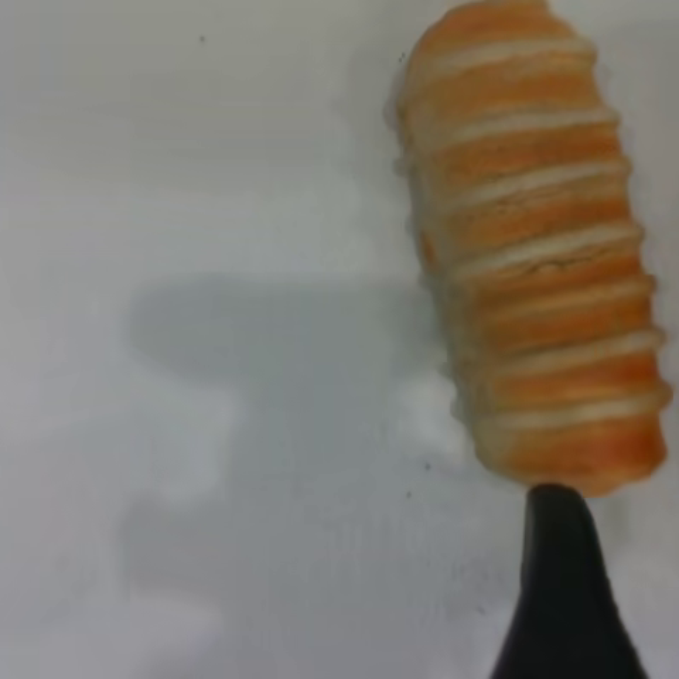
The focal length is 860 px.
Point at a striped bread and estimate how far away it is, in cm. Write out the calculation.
Position in the image: (529, 232)
Opposite edges: (428, 271), (640, 227)
Size in the image = sqrt((640 - 428)^2 + (271 - 227)^2) = 217 px
Physical size ≈ 6.4 cm
Depth = focal length * physical size / size in the image = 860 * 6.4 / 217 = 25.4 cm
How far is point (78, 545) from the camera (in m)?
0.256
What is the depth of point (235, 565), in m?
0.261
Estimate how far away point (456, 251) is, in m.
0.248
